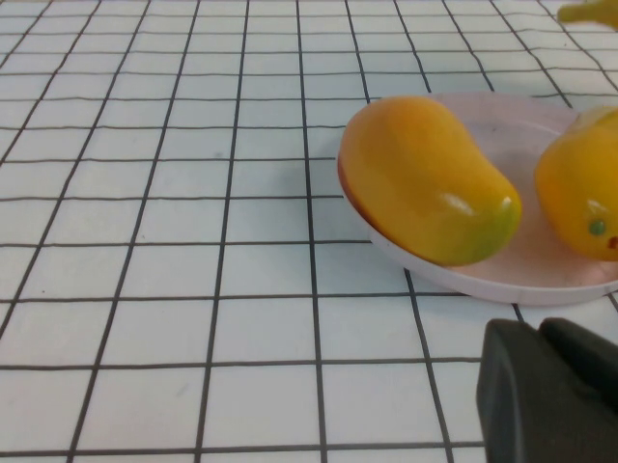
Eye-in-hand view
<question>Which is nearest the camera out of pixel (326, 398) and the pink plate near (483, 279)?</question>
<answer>Pixel (326, 398).</answer>
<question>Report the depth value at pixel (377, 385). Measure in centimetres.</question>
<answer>24.9 cm.</answer>
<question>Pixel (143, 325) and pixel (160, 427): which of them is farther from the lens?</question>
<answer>Pixel (143, 325).</answer>
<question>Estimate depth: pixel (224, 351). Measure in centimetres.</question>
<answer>26.3 cm.</answer>
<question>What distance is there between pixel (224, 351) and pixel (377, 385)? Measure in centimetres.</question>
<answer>6.9 cm.</answer>
